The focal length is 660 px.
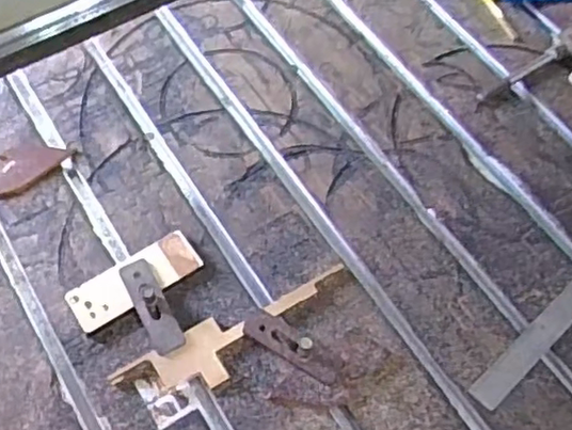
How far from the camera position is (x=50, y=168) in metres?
0.702

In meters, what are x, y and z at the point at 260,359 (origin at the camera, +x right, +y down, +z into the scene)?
(-0.024, 0.137, 0.622)

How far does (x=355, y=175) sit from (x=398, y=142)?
69mm

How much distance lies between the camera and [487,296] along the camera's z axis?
0.672 metres

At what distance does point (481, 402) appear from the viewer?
2.017ft

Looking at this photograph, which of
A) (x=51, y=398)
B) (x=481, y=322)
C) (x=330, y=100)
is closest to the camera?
(x=51, y=398)

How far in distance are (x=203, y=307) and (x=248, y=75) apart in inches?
11.71

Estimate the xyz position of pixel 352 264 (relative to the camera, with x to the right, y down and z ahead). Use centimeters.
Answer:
(6.8, 5.1, 68.2)

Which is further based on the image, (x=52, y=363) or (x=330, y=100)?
(x=330, y=100)

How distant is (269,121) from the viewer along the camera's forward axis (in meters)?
0.761

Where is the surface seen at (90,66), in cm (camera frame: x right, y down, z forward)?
(-23.6, -17.9, 78.1)

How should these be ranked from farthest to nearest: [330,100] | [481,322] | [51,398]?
1. [330,100]
2. [481,322]
3. [51,398]

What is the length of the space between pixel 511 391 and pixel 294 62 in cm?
44.2

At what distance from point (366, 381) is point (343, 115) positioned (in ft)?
1.027

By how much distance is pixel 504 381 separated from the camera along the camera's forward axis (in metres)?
0.628

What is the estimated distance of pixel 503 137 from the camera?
767mm

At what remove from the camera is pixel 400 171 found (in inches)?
29.16

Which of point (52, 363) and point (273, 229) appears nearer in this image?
point (52, 363)

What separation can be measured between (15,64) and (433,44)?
570 mm

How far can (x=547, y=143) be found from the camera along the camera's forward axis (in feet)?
2.513

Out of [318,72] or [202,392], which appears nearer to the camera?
[202,392]

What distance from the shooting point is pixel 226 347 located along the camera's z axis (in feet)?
2.059

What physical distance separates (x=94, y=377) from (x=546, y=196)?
510 mm
